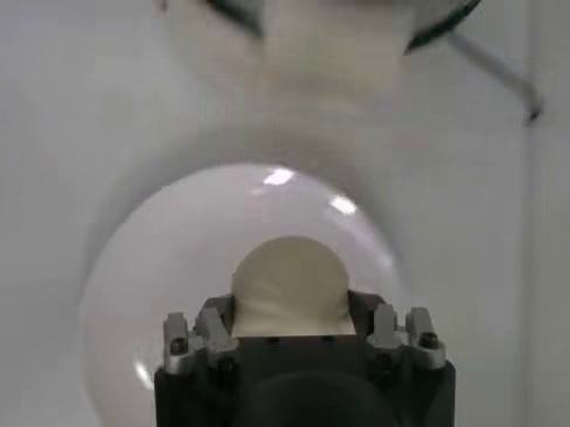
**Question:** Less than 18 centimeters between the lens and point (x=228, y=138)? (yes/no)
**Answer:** No.

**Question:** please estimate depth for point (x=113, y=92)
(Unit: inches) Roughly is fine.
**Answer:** Close to 15 inches.

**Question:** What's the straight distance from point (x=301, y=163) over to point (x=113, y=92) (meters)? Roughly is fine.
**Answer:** Around 0.20 meters, point to point.

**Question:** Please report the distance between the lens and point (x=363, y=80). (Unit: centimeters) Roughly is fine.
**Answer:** Approximately 22 centimeters.

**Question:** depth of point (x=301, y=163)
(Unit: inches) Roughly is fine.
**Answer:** Its depth is about 16 inches.

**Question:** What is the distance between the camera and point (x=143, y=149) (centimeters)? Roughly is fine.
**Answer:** About 38 centimeters.

